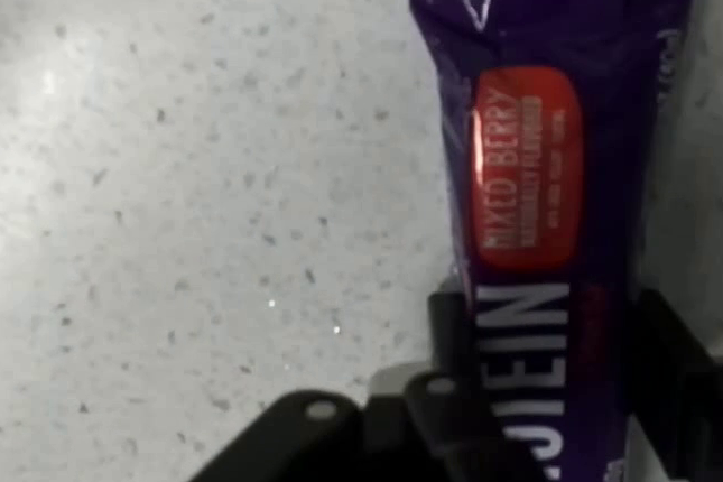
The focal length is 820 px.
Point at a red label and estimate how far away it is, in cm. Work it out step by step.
Pixel: (527, 184)
Endpoints: (525, 270), (529, 68)
Size in pixels = √((529 − 525)² + (270 − 68)²) = 202 px
Physical size ≈ 3.5 cm
Depth = focal length × physical size ÷ size in pixels = 820 × 3.5 ÷ 202 = 14.2 cm
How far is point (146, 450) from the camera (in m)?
0.187
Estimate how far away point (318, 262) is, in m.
0.169
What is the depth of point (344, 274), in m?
0.170
